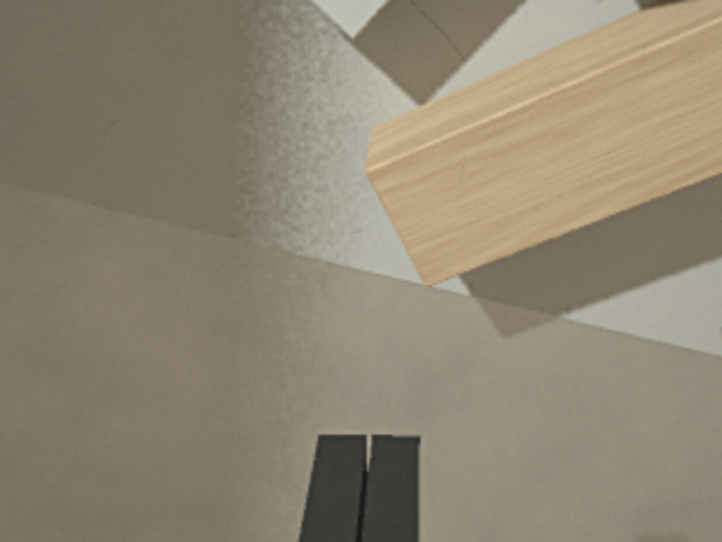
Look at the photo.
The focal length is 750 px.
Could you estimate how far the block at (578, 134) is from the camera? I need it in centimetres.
22.2 cm
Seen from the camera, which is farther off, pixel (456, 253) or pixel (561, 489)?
pixel (561, 489)
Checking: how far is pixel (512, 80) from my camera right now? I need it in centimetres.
24.1 cm
